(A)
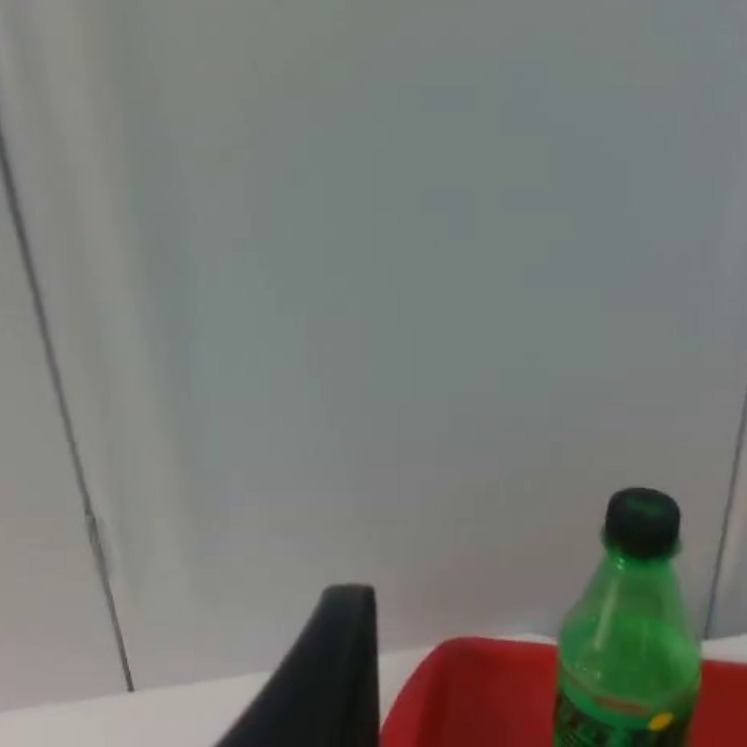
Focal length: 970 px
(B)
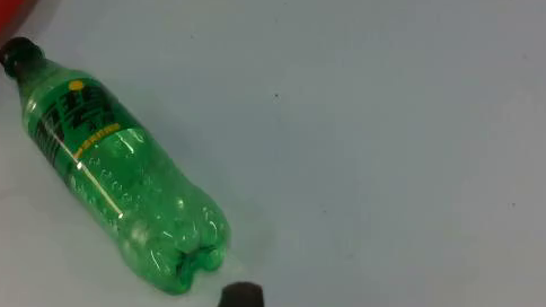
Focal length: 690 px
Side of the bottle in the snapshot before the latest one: right.
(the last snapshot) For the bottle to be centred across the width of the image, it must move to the right.
